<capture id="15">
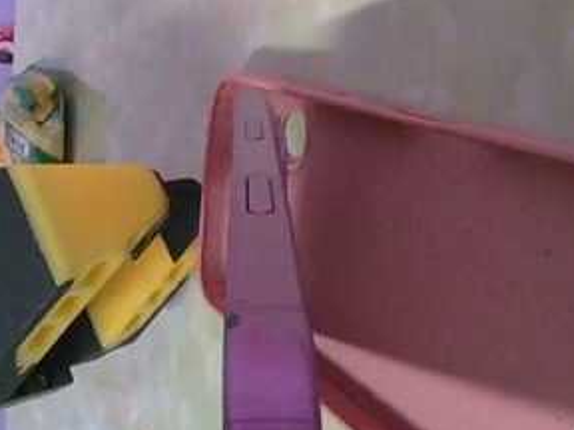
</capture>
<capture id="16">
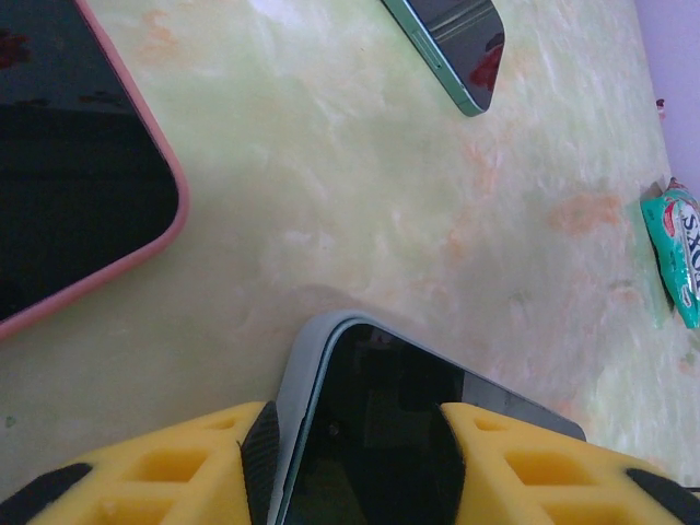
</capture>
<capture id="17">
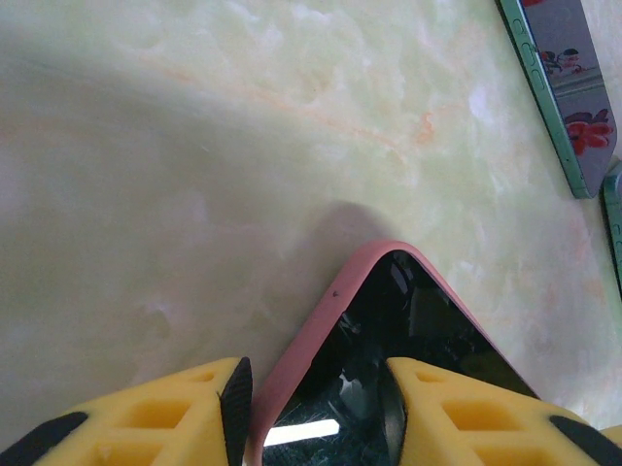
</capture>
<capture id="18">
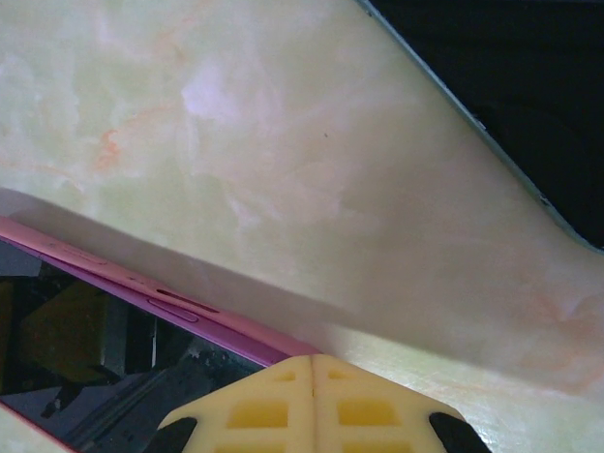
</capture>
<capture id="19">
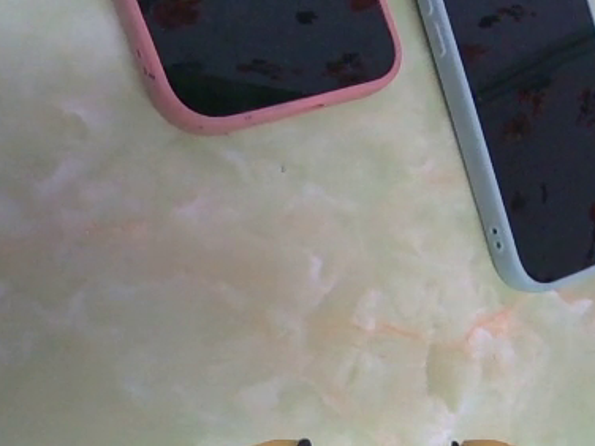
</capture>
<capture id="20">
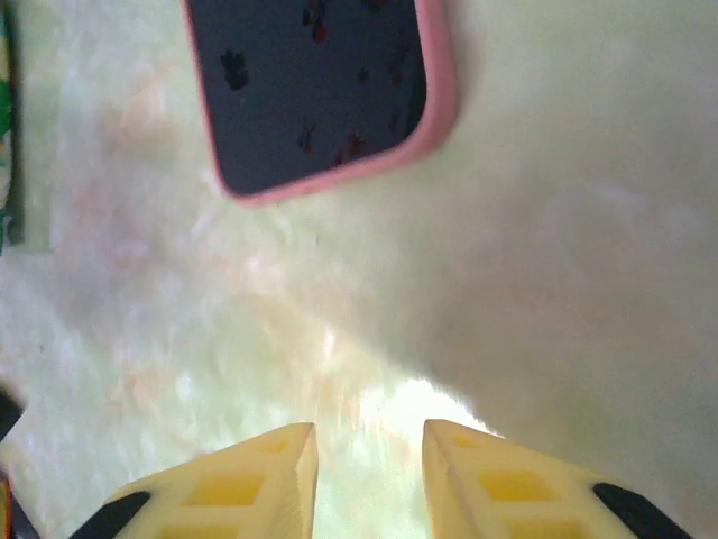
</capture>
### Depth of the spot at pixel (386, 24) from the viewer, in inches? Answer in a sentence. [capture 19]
I'd say 7.2 inches.

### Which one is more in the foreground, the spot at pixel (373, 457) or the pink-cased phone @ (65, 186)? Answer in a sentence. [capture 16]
The closer one is the pink-cased phone @ (65, 186).

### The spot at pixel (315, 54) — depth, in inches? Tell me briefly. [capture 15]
8.3 inches from the camera.

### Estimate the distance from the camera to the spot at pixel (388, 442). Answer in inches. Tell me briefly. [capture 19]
About 6.6 inches from the camera.

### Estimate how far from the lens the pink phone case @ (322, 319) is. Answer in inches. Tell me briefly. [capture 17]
Roughly 4.1 inches.

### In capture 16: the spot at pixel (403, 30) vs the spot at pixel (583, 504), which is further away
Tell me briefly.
The spot at pixel (403, 30), by depth.

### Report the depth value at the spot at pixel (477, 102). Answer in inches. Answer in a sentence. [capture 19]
I'd estimate 7.5 inches.

